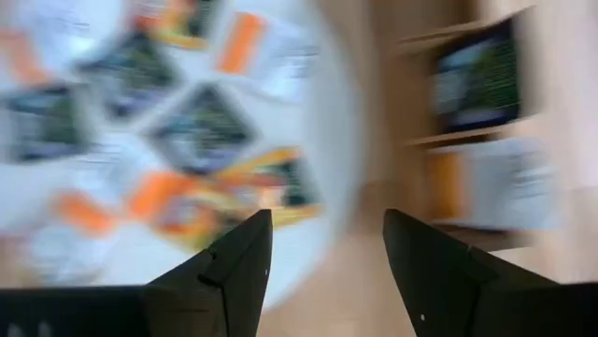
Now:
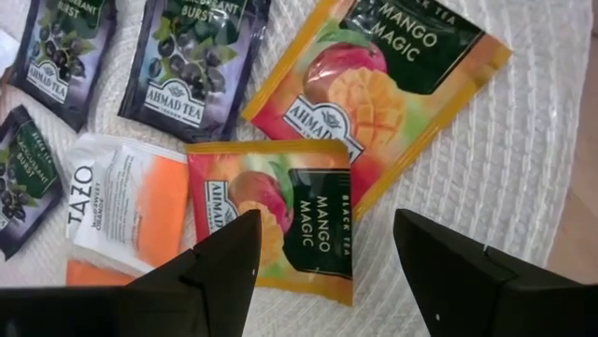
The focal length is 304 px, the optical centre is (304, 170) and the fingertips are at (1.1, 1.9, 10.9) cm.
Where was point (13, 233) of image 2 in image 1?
[38, 149]
